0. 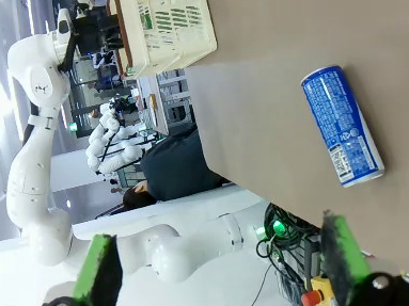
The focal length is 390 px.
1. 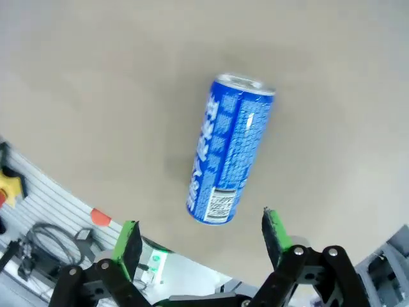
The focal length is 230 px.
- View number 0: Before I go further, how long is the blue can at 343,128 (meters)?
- Measured end to end, the blue can at 343,128 is approximately 0.133m.
